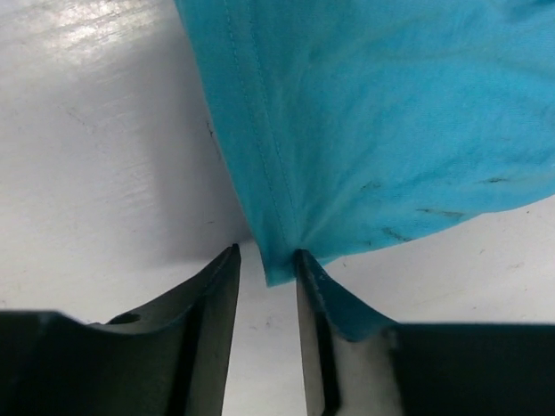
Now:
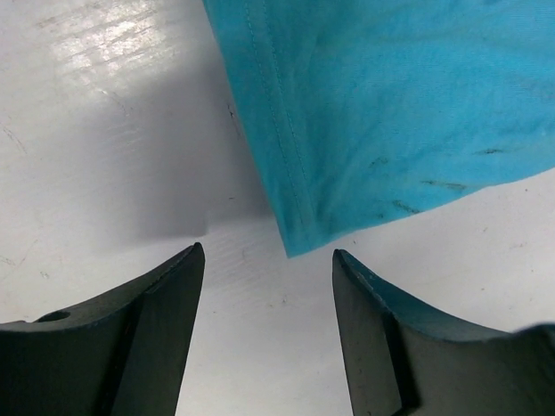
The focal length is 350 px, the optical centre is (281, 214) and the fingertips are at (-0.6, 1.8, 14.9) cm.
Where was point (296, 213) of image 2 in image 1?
[282, 244]
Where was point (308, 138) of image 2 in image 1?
[297, 163]
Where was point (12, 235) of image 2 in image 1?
out of view
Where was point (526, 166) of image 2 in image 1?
[529, 194]
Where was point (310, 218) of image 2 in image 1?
[295, 245]
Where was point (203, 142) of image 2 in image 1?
[178, 163]
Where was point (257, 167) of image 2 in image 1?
[239, 196]
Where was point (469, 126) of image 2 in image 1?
[473, 152]
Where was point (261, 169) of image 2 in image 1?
[243, 198]
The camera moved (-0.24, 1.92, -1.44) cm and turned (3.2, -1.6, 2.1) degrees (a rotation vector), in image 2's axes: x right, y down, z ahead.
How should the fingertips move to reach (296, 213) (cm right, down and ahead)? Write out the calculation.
In image 1: (282, 244)
Lens distortion: small
Without the rotation = (282, 244) rotated by (-3.2, 1.6, -2.1) degrees = (293, 264)
Disparity in y = 264 - 213 = 51 px
Pixels from centre = 264 - 214 = 50 px
Depth = (focal length * move down - pixels from centre * move ahead) / disparity = (350 * 1.92 - 50 * (-1.44)) / 51 = (672 - (-72)) / 51 = 744 / 51 = 14.6 cm
Right of the camera = (x - centre x) * depth / focal length = (296 - 281) * 14.6 / 350 = 0.6 cm
Down from the camera = (y - centre y) * depth / focal length = (213 - 214) * 14.6 / 350 = 0.0 cm
From the fingertips = (right, down, depth) - fingertips = (0.6, 0.0, 14.6) - (-0.6, 1.8, 14.9) = (1.2, -1.8, -0.3) cm
If I closed now, would that point be between the fingertips? maybe
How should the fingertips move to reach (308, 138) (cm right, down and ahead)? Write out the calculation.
In image 1: (297, 163)
Lens distortion: small
Without the rotation = (297, 163) rotated by (-3.2, 1.6, -2.1) degrees = (305, 182)
Disparity in y = 182 - 138 = 44 px
Pixels from centre = 182 - 214 = -32 px
Depth = (focal length * move down - pixels from centre * move ahead) / disparity = (350 * 1.92 - (-32) * (-1.44)) / 44 = (672 - 46.08) / 44 = 625.92 / 44 = 14.2 cm
Right of the camera = (x - centre x) * depth / focal length = (308 - 281) * 14.2 / 350 = 1.1 cm
Down from the camera = (y - centre y) * depth / focal length = (138 - 214) * 14.2 / 350 = -3.1 cm
From the fingertips = (right, down, depth) - fingertips = (1.1, -3.1, 14.2) - (-0.6, 1.8, 14.9) = (1.7, -4.9, -0.7) cm
If I closed now, would that point be between the fingertips? no
